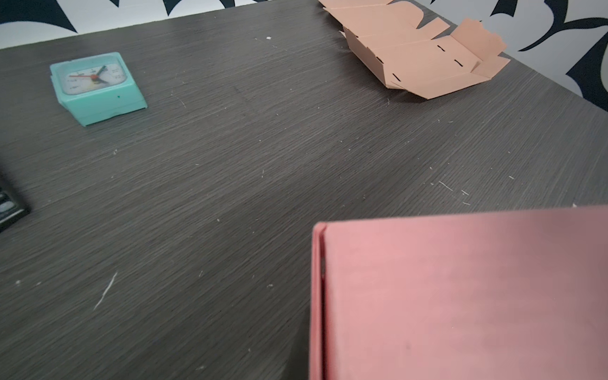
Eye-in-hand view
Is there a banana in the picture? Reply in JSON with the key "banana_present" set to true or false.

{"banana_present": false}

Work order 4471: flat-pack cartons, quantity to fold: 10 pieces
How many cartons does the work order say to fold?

10 pieces

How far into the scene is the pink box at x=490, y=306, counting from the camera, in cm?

4.8

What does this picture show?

A dark, streaked surface holds a small teal clock, an unfolded piece of cardboard and a large pink object close to the camera, with a black-and-white patterned backdrop behind.

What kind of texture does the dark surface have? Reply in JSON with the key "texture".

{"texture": "fine streaks like wood grain"}

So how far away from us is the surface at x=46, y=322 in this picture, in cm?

17.0

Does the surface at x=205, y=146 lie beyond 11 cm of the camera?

Yep

